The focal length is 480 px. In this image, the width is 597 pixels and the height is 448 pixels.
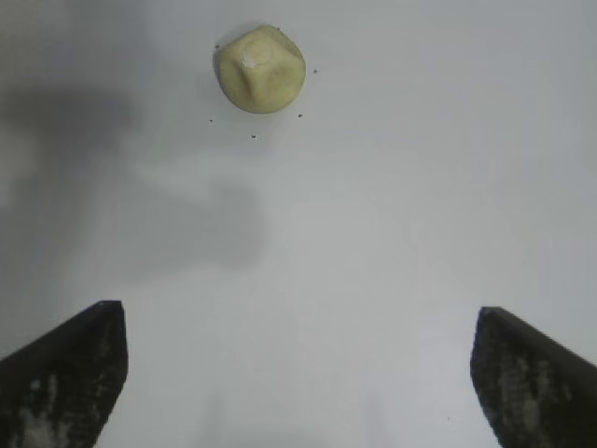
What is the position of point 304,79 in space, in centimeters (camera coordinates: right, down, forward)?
(0.2, -9.5, 34.2)

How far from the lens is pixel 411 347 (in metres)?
0.32

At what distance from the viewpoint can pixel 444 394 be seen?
0.32 meters

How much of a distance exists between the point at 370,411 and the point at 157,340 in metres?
0.15

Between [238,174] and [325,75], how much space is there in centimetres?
9.8

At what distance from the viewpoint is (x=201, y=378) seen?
1.043 ft

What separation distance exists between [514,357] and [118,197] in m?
0.30

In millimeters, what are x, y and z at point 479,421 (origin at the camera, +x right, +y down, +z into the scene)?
(115, 134, 312)

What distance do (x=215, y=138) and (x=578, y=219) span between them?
262mm

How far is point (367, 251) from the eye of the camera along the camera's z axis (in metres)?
0.33

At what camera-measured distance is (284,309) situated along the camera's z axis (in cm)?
32.5

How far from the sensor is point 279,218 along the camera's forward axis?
0.34m

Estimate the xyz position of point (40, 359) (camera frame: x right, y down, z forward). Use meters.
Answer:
(-0.047, 0.026, 0.087)

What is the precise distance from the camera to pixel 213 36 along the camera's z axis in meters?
0.36

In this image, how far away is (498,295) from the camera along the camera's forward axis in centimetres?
32.5

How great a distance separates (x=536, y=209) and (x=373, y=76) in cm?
15.0

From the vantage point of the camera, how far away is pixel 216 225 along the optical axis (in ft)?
1.10

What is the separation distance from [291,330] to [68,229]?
170 mm
